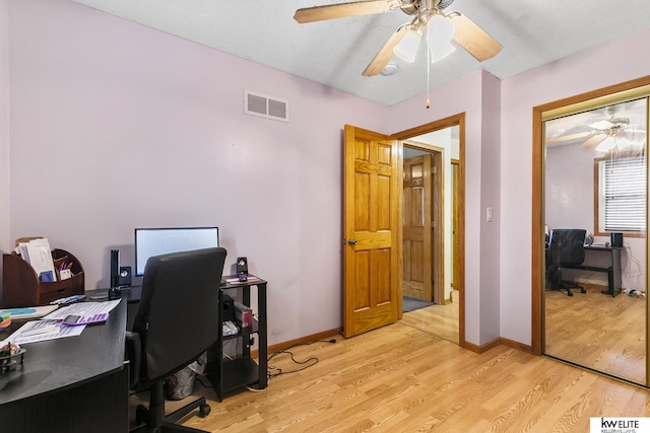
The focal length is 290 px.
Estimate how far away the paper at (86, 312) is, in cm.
145.8
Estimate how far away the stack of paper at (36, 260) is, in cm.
156.3
